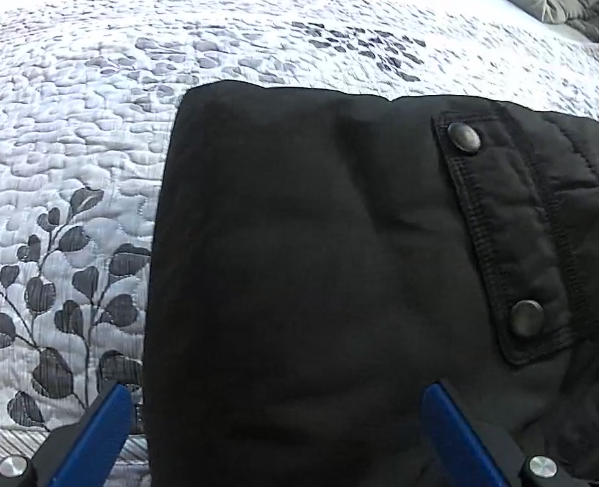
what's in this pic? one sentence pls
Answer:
A black fabric item, possibly a folded jacket, lies on a light quilted cover with a dark leaf print, with blue gripper fingers at the bottom corners.
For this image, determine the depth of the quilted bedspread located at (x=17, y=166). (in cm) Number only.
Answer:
25.2
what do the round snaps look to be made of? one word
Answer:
Metal
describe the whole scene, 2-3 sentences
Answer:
A black piece of fabric, maybe a folded jacket, with a stitched flap and two round snaps lies on a pale quilted cover printed with grey and black leaves. Two blue gripper fingers reach in from the bottom left and bottom right. Part of an olive-grey padded item shows at the top right corner.
